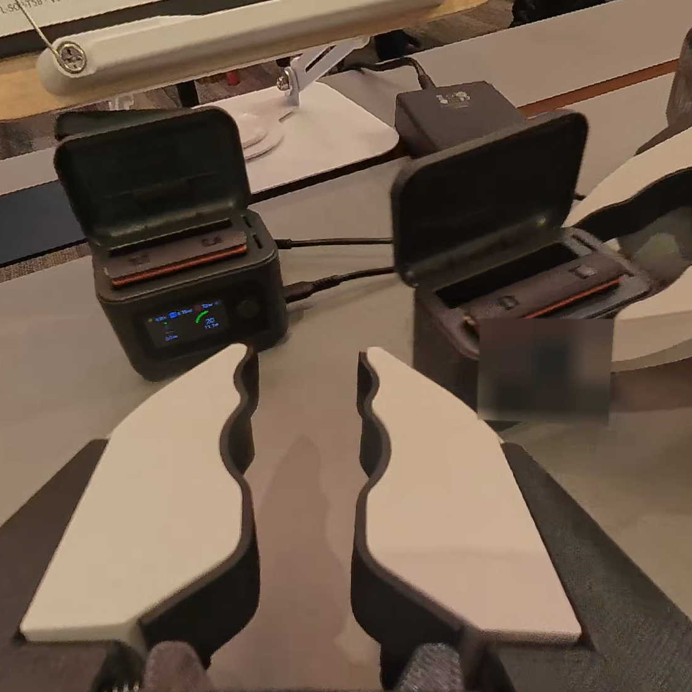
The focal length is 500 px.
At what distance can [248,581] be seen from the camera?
71mm

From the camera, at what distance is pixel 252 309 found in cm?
22.0

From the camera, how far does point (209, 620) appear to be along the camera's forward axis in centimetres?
6.5

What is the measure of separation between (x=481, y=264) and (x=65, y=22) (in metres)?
0.205

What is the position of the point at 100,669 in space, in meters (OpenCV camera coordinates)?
(-0.028, 0.037, 0.053)

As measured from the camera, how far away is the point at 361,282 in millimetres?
276

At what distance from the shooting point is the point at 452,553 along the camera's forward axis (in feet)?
0.233

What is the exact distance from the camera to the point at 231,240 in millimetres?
212

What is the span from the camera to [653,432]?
0.665 ft

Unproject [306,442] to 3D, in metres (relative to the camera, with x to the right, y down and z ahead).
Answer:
(-0.017, 0.040, 0.203)

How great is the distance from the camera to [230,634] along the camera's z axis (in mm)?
71

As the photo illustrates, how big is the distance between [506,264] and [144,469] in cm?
15.7

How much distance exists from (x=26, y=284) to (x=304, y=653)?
256mm

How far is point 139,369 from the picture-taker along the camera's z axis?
0.217 meters

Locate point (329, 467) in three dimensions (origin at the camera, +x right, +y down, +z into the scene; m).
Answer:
(-0.007, 0.049, 0.194)
